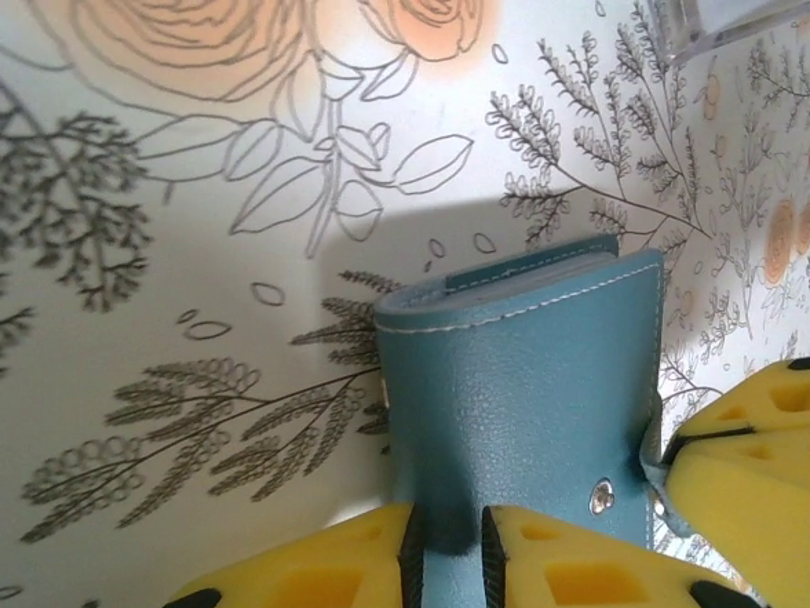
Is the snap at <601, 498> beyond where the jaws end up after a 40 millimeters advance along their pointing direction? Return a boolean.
false
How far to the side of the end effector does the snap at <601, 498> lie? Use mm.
right: 31 millimeters
